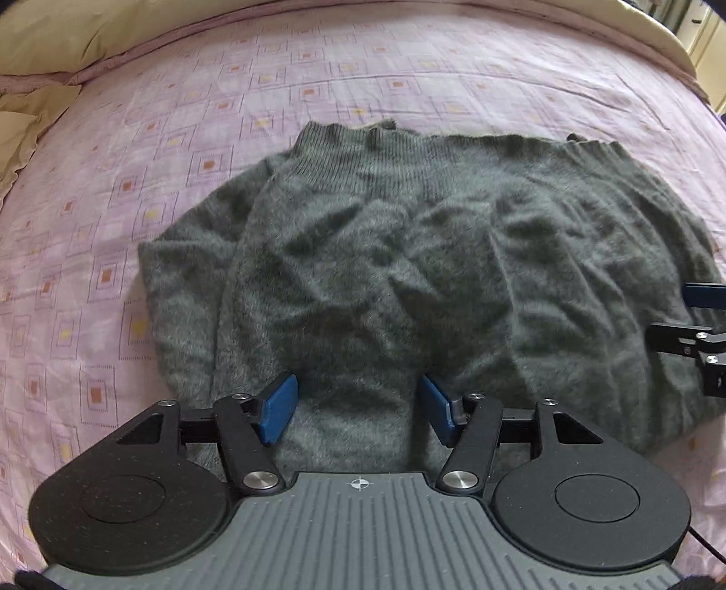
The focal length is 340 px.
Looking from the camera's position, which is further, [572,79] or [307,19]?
[307,19]

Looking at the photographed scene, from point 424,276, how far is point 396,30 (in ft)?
1.155

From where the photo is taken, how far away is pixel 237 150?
0.226m

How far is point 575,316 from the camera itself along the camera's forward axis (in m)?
0.157

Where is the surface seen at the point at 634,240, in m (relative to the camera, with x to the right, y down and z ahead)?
(0.196, -0.045, 0.180)

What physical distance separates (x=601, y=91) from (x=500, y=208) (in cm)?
31.0

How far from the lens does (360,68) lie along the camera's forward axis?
0.883ft

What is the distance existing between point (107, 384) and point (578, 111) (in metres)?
0.467

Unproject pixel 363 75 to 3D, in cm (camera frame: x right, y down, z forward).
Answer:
(0.3, -21.4, 26.4)

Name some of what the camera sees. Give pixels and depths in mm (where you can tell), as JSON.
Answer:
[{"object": "dark grey knitted sweater", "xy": [408, 253], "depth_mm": 173}, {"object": "pink patterned bedsheet", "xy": [135, 135], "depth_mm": 247}, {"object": "beige duvet", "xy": [54, 41]}]

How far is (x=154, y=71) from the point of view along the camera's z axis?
0.306 meters

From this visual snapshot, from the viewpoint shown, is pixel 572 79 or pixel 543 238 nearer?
pixel 543 238

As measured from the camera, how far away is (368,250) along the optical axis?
175 mm

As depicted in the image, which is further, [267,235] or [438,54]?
[438,54]

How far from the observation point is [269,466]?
0.065 metres

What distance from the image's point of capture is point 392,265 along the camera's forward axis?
0.171 metres

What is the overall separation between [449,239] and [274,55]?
0.303 metres

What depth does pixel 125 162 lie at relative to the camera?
232mm
